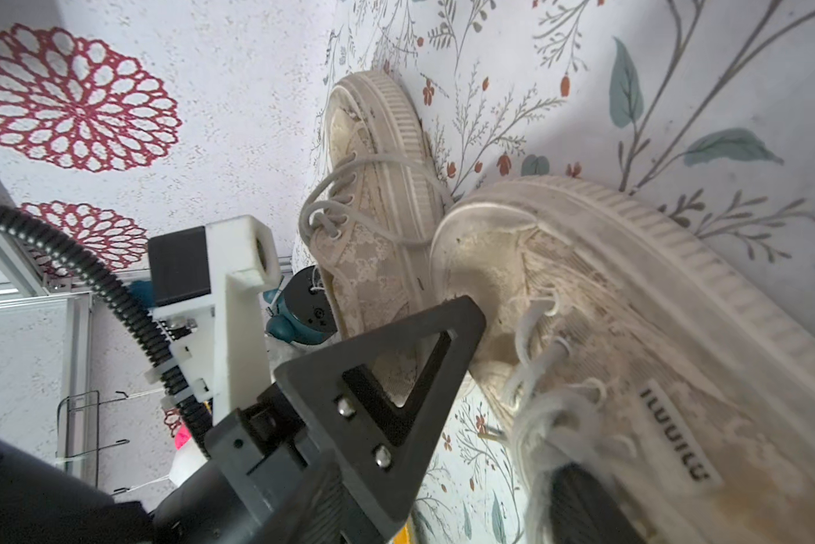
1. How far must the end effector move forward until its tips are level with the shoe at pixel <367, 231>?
The along-axis distance from the fingertips to the shoe at pixel <367, 231> works out to 6.6 in.
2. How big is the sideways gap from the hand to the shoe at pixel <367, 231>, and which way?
I need to move sideways to line up with the shoe at pixel <367, 231>, and the move is 2.1 in to the left.
